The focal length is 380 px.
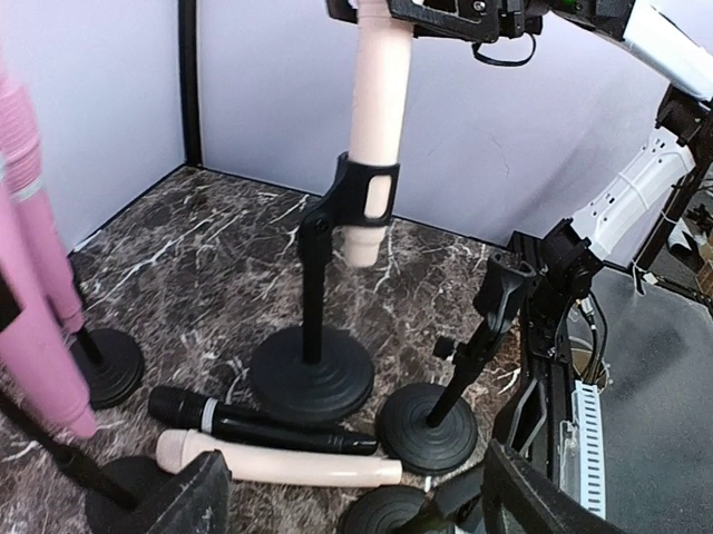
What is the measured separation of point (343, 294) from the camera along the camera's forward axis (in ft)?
1.750

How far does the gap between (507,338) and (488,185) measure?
0.312m

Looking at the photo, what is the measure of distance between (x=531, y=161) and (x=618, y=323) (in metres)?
0.328

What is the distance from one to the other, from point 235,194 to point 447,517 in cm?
66.0

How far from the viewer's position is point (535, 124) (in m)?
0.576

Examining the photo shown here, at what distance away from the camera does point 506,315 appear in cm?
26.4

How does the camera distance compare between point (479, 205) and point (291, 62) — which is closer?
point (291, 62)

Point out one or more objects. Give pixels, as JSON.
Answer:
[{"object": "black microphone", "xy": [262, 422]}]

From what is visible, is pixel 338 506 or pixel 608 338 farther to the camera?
pixel 608 338

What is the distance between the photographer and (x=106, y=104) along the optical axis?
0.523m

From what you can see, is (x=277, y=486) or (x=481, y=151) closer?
(x=277, y=486)

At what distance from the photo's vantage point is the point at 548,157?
0.603m

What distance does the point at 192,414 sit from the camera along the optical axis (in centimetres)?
33.3

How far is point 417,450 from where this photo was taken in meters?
0.353

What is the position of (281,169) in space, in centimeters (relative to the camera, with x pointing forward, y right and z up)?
(79.5, -14.1, 21.3)

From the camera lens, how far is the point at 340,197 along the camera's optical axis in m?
0.245

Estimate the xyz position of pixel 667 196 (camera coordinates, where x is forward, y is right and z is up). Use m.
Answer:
(0.544, 0.614, 0.139)

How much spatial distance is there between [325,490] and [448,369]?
0.696 feet
